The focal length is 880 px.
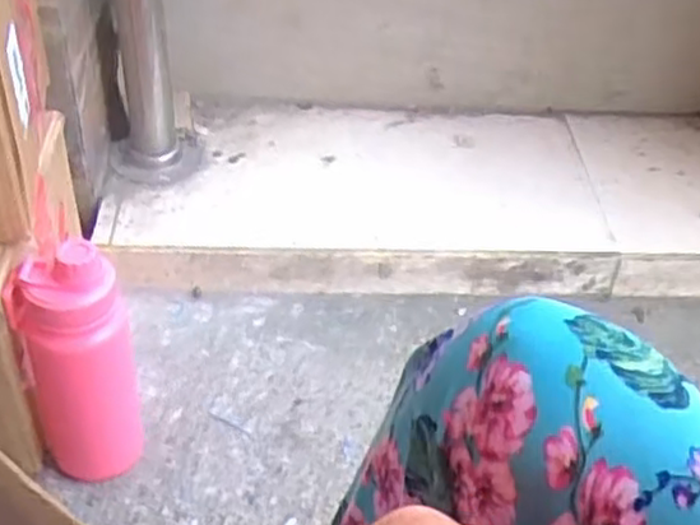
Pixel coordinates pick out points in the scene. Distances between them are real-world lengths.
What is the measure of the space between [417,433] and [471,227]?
0.881 metres

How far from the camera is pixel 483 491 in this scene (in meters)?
0.327

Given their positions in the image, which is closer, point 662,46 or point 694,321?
point 694,321

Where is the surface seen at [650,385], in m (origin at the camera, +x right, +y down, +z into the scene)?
(0.111, 0.046, 0.319)

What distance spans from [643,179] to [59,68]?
2.308ft

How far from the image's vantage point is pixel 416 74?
1.205 m

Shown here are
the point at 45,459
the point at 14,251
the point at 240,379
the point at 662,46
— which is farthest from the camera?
the point at 662,46

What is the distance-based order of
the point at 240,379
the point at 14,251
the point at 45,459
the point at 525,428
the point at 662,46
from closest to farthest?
1. the point at 525,428
2. the point at 14,251
3. the point at 45,459
4. the point at 240,379
5. the point at 662,46

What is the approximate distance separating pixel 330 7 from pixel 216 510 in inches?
26.75

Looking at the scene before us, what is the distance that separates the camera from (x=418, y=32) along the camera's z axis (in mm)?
1167

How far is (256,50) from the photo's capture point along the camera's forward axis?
1.217 metres

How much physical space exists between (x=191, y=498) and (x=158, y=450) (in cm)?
6.7

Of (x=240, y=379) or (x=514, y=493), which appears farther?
(x=240, y=379)

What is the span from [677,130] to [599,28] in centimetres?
18.0

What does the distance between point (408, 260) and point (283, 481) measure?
0.292 metres

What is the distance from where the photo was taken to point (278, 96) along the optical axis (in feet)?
4.145

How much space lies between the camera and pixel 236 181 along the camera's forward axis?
110.4 centimetres

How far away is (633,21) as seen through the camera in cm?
112.0

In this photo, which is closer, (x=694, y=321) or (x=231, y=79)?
(x=694, y=321)

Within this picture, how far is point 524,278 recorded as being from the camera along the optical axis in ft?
3.239

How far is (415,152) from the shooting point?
1170mm

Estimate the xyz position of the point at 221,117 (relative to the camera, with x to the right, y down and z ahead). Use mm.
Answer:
(-179, -202, 1232)

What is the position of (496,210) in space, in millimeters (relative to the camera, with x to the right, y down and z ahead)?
(201, -71, 1195)
